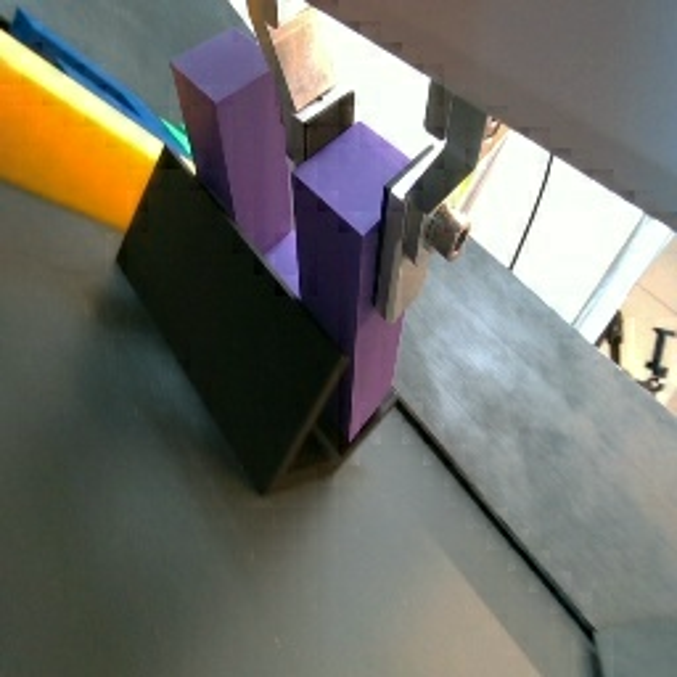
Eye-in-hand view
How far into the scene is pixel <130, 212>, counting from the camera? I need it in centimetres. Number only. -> 22.6
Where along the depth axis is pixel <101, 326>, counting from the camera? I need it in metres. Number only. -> 0.155
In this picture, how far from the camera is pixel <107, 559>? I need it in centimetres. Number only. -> 9.3
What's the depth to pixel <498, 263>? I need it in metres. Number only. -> 0.464
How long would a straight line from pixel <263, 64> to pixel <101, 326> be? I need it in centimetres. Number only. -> 9.6
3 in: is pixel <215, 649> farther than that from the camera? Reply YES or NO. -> YES
